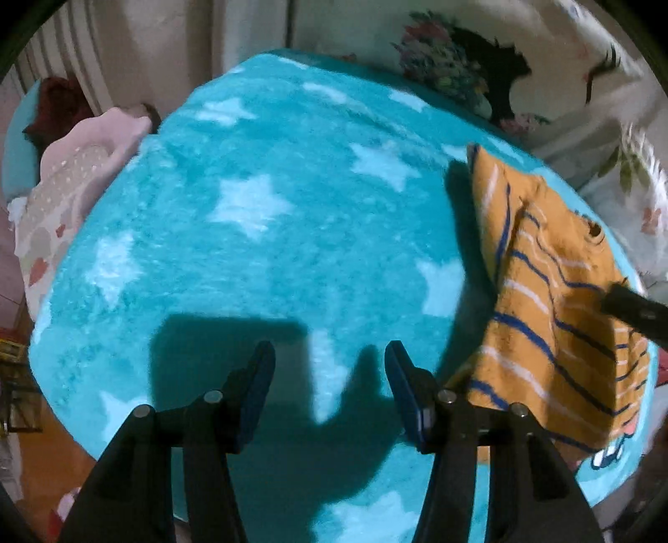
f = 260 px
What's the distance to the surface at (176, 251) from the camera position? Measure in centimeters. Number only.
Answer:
14.7
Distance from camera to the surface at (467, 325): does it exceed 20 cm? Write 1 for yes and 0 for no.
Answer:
0
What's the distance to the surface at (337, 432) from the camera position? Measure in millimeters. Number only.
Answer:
127
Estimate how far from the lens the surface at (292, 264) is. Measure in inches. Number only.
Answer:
6.2
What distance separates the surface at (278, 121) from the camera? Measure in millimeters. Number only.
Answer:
197
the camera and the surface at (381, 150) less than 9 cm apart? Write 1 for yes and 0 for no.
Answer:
0
